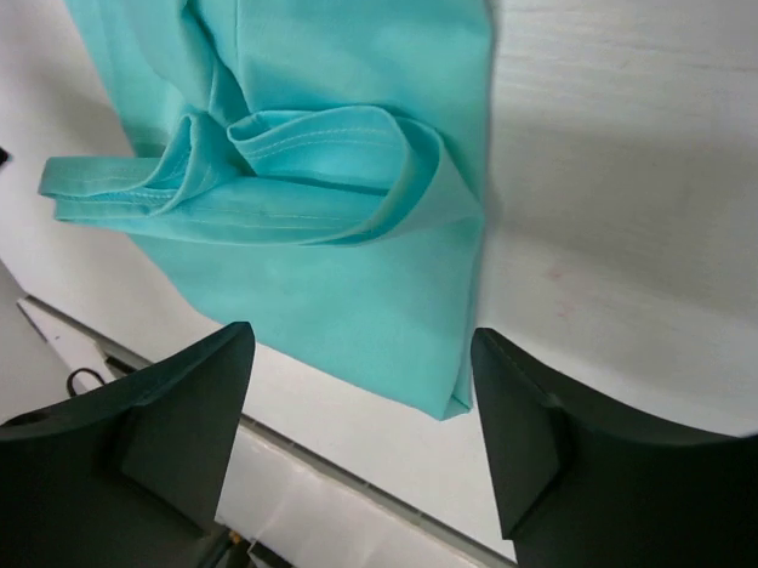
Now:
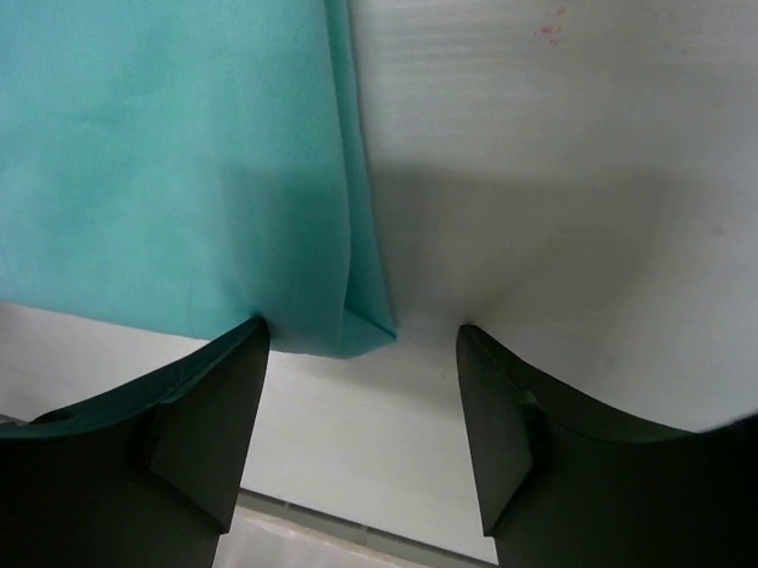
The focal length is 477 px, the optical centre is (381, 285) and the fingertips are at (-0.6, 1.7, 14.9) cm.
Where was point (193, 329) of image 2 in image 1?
[356, 381]
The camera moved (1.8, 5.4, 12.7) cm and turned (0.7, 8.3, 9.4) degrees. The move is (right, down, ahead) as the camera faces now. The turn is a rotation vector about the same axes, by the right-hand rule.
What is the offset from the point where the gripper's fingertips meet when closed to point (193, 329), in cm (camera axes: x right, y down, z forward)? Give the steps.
Match in image 1: (356, 381)
Lens distortion: small
Without the rotation = (356, 381) rotated by (-0.7, -8.3, -9.4) degrees = (303, 397)
Parallax in x = 303 - 193 = 110 px
Pixels from centre = 303 - 381 = -78 px
Depth = (focal length · move right - pixels from centre · move ahead) / parallax = (477 · 1.8 - (-78) · 12.7) / 110 = (858.6 - (-990.6)) / 110 = 1849.2 / 110 = 16.8 cm
Right of the camera = (x - centre x) · depth / focal length = (193 - 381) · 16.8 / 477 = -6.6 cm
Down from the camera = (y - centre y) · depth / focal length = (329 - 285) · 16.8 / 477 = 1.5 cm
From the fingertips = (right, down, depth) - fingertips = (-6.6, 1.5, 16.8) - (-0.6, 1.7, 14.9) = (-6.0, -0.2, 1.9) cm
Between the fingers? no
